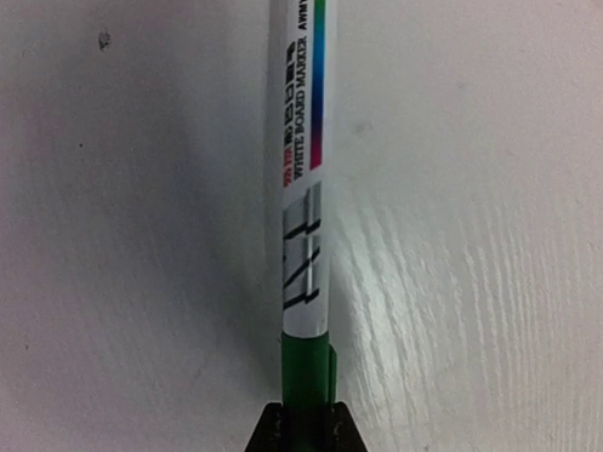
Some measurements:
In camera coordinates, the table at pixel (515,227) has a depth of 0.109 meters.
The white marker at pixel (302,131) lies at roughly 0.098 meters from the camera.
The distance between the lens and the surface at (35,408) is 0.106 meters.
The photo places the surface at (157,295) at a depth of 0.104 meters.
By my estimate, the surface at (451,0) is 0.098 meters from the camera.
